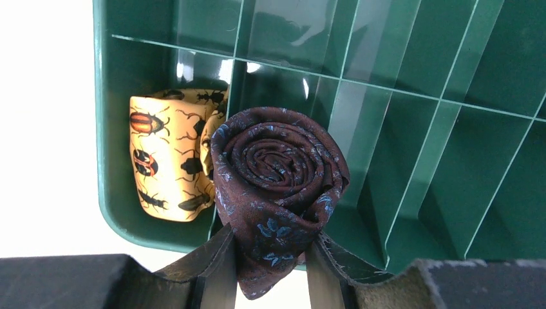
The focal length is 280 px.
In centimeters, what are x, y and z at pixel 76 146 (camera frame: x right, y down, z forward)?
(-17.3, -1.0, 23.7)

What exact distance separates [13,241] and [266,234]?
302 mm

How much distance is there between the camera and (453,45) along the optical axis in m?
0.15

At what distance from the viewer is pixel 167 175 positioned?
0.15m

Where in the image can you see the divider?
(290,72)

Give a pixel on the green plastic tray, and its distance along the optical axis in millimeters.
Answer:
(106, 129), 148 millimeters

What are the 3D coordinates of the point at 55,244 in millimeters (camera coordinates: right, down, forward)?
(-219, 85, 271)

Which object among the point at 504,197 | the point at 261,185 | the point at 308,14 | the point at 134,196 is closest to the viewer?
the point at 261,185

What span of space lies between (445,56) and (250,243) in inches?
5.92

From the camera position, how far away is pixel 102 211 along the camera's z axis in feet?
0.53

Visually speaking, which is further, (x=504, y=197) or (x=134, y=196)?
(x=504, y=197)

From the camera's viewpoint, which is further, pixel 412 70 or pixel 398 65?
pixel 398 65

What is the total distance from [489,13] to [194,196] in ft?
0.81

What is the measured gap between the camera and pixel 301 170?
0.440ft

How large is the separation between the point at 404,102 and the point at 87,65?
0.791 feet

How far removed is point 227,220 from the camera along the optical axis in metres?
0.13

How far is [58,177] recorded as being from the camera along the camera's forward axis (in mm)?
246

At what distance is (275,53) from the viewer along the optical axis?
0.694 feet

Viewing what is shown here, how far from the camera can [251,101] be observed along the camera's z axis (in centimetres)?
22.4
